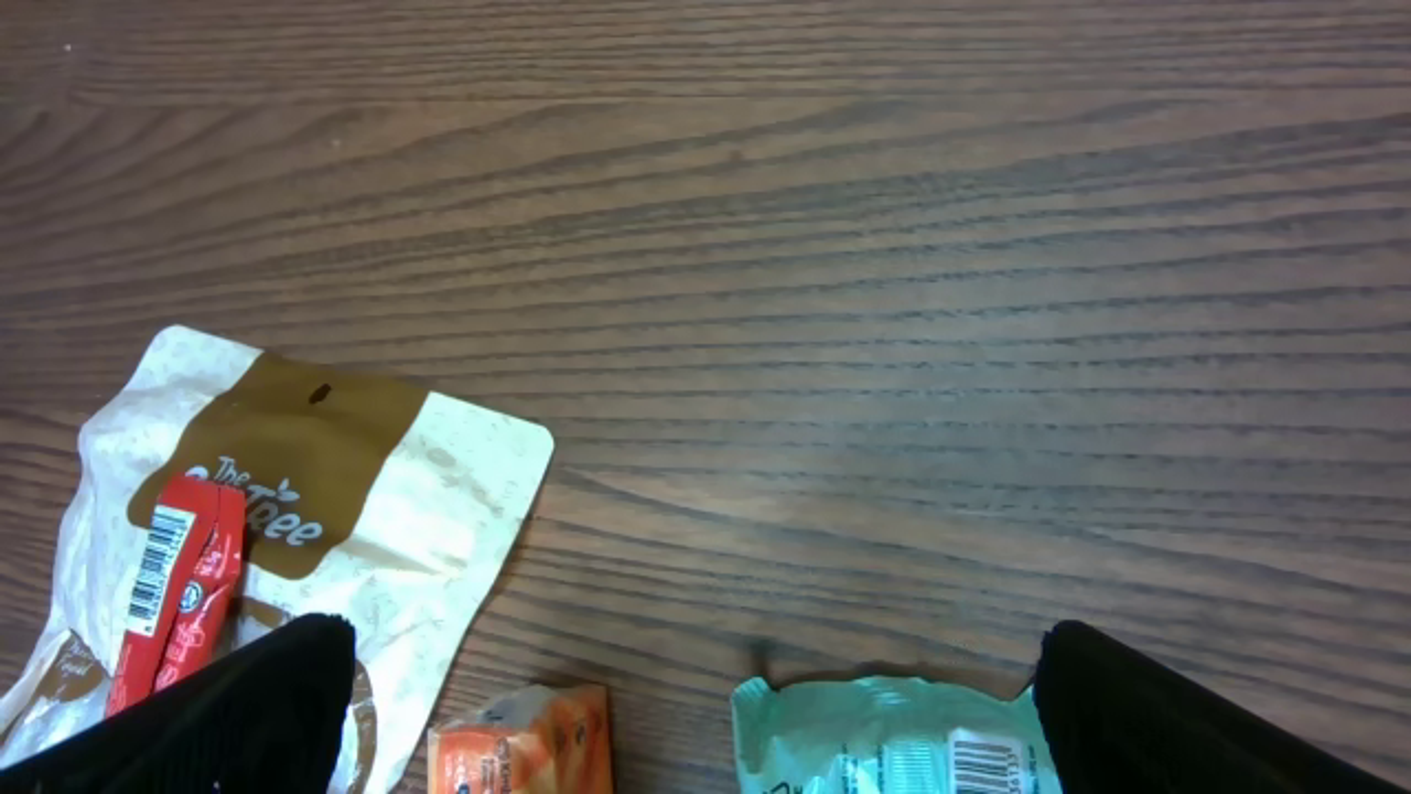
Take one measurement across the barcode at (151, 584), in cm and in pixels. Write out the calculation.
Real size ≈ 3.2 cm
Endpoints: (135, 632), (176, 511)
Size in the image = √((176 - 135)² + (632 - 511)²) = 128 px
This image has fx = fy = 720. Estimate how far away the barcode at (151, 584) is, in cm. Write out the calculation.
Depth = focal length × real size / size in the image = 720 × 3.2 / 128 = 18.0 cm
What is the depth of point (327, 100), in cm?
25.8
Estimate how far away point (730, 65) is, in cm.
22.6
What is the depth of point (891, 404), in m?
0.195
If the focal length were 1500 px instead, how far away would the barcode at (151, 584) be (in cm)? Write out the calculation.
Depth = focal length × real size / size in the image = 1500 × 3.2 / 128 = 37.5 cm
